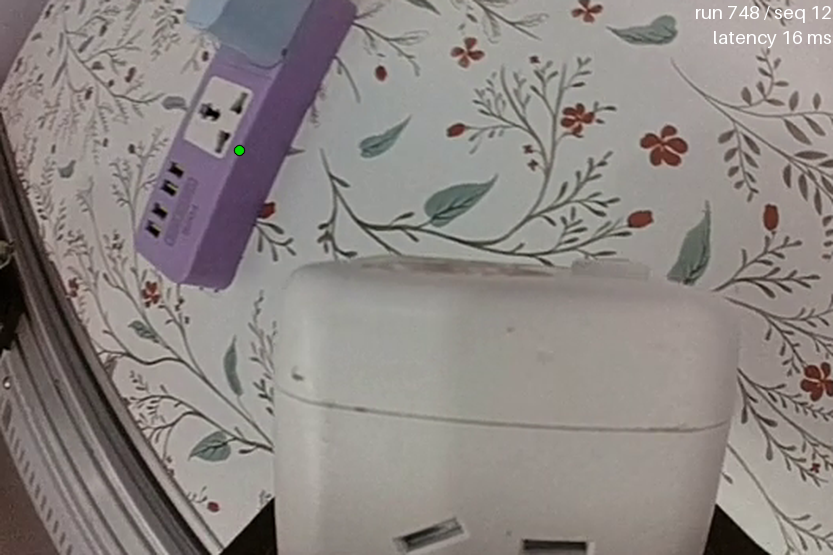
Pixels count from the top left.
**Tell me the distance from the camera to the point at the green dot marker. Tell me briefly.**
8.7 inches or so.

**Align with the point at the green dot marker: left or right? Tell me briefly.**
I'm going with left.

